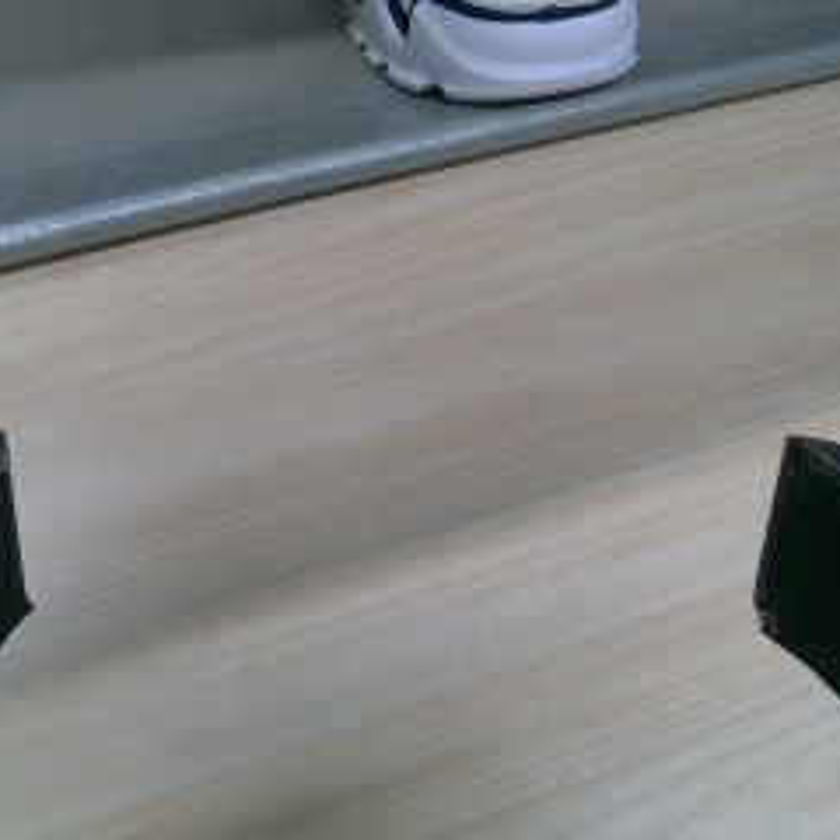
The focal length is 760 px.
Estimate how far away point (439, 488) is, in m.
0.169
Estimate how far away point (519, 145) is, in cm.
22.6
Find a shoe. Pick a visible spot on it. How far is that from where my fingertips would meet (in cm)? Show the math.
Where the fingertips would meet: pixel (383, 470), depth ≈ 11.4 cm
Shoe: pixel (495, 50), depth ≈ 20.7 cm
Ahead = object depth − fingertip depth = 20.7 − 11.4 = 9.3 cm
Right of the fingertips ≈ 3.9 cm
Down from the fingertips ≈ -10.9 cm
Total distance = √(ahead² + right² + down²) = √(9.3² + 3.9² + (-10.9)²) = 14.8 cm
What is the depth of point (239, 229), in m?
0.205
